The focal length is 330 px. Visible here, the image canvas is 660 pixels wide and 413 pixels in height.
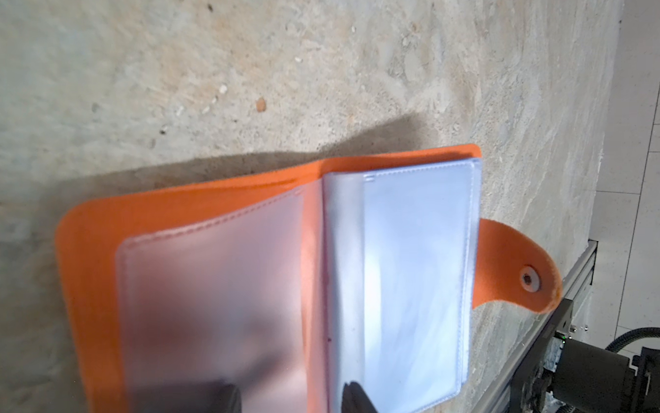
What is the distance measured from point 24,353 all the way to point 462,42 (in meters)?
0.20

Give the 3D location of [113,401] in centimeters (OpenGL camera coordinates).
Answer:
(-4.8, -4.0, -6.6)

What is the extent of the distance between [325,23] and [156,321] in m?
0.10

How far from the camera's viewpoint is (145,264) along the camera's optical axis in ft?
0.22

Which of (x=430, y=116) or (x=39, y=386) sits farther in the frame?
(x=430, y=116)

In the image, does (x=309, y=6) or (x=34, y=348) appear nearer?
(x=34, y=348)

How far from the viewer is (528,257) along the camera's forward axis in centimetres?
14.7

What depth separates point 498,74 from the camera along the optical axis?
0.22 metres

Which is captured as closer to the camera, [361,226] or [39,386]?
[39,386]

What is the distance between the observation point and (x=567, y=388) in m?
0.36

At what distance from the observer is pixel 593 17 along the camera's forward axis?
0.39m

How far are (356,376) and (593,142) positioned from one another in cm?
54.1

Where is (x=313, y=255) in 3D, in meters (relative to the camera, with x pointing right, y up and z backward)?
(-0.006, -0.015, -0.107)

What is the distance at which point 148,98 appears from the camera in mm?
69

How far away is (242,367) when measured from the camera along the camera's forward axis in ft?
0.29

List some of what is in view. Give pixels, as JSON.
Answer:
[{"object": "card holder", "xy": [90, 255]}]

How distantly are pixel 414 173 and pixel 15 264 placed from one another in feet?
0.37

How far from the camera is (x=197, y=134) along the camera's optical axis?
3.10 inches
